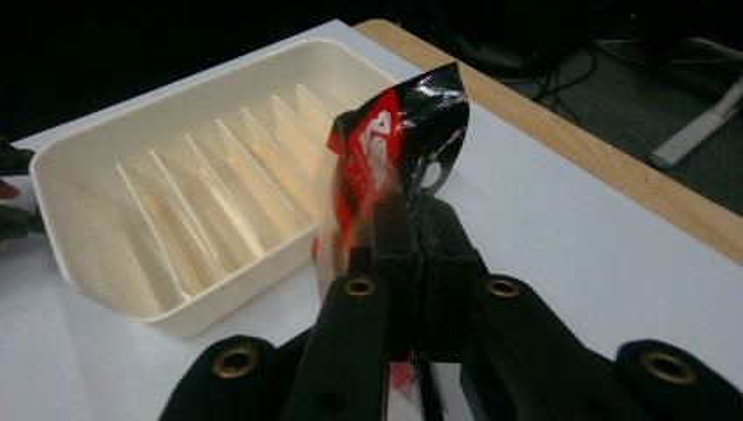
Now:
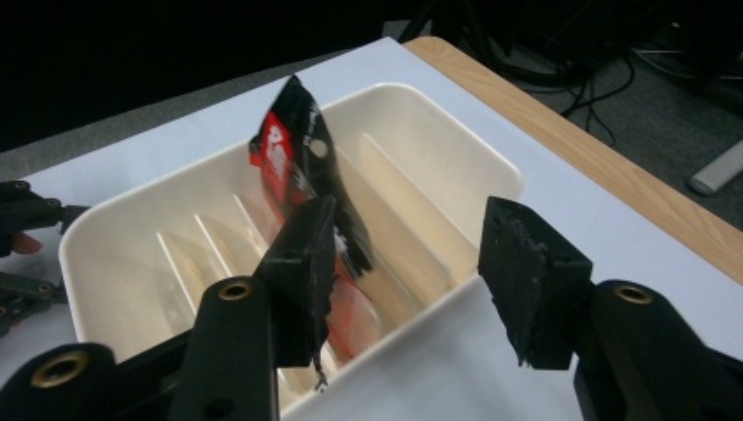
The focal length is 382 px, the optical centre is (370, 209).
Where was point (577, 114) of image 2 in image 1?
[544, 101]
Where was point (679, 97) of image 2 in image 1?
[639, 82]
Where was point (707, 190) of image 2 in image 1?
[665, 164]
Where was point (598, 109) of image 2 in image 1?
[563, 96]
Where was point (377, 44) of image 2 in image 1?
[326, 27]
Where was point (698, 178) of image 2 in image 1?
[657, 153]
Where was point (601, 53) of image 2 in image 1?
[563, 44]
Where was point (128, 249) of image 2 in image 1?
[93, 180]
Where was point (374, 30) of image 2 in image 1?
hidden
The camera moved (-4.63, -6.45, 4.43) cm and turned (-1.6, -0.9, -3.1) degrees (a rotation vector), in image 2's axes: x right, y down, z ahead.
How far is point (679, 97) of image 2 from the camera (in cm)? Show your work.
Same point in image 1: (639, 82)
Lens distortion: small
Without the rotation = (639, 82) rotated by (1.6, 0.9, 3.1) degrees = (658, 84)
Parallax in x = 658 - 679 = -21 px
Pixels from centre = 658 - 370 = 288 px
Depth = (focal length · move right - pixels from centre · move ahead) / parallax = (382 · (-4.63) - 288 · 4.43) / (-21) = (-1768.66 - 1275.84) / (-21) = -3044.5 / (-21) = 145.0 cm
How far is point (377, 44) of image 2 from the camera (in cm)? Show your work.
Same point in image 1: (326, 27)
Lens distortion: small
Without the rotation = (326, 27) rotated by (1.6, 0.9, 3.1) degrees = (342, 12)
Parallax in x = 342 - 377 = -35 px
Pixels from centre = 342 - 370 = -28 px
Depth = (focal length · move right - pixels from centre · move ahead) / parallax = (382 · (-4.63) - (-28) · 4.43) / (-35) = (-1768.66 - (-124.04)) / (-35) = -1644.62 / (-35) = 47.0 cm
